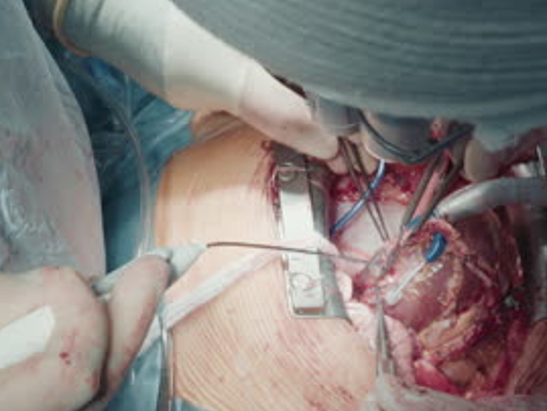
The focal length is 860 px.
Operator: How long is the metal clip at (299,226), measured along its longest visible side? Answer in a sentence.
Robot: Along its longest axis, the metal clip at (299,226) measures 8.9 cm.
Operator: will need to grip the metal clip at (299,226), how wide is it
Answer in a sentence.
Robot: Side to side, the width of the metal clip at (299,226) is about 2.5 cm.
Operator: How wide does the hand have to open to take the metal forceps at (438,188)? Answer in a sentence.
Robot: The width across the metal forceps at (438,188) works out to 1.3 cm.
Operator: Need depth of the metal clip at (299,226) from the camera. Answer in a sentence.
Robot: Relative to the camera, the metal clip at (299,226) sits at a depth of 45.5 cm.
